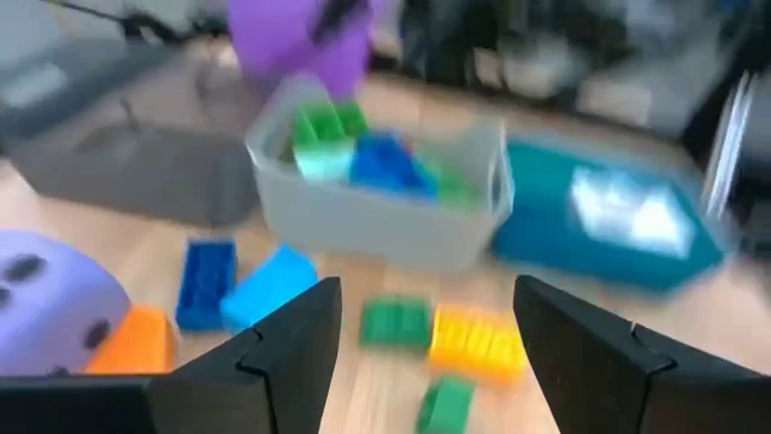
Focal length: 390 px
**If you subtract the horizontal image position of the green block seen at column 446, row 408 from that of the blue block seen at column 284, row 276, measured from the left edge, is the result positive?**
no

**Sweeping across the image from its left edge, which of the blue block seen at column 284, row 276 or the green block seen at column 446, row 408 would the gripper draw level with first?**
the blue block

**If objects were handed over in order from the top of the image to the bottom, which of the blue block seen at column 284, row 276 or the green block seen at column 446, row 408 would be handed over last?**
the green block

